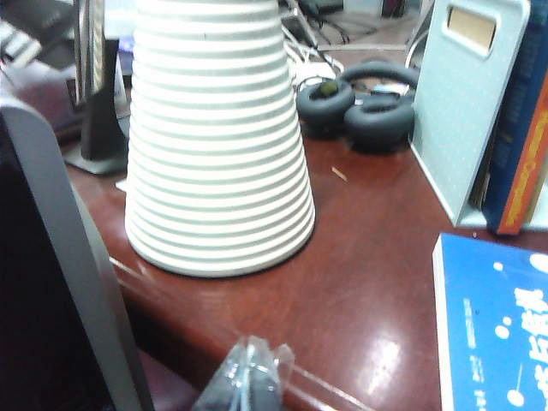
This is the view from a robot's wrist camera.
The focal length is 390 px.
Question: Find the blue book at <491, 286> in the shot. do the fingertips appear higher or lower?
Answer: lower

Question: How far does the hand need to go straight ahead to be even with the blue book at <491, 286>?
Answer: 0.14 metres

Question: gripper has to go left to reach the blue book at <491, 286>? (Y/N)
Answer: N

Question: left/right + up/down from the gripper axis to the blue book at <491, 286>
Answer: 0.15 metres to the right and 0.09 metres down

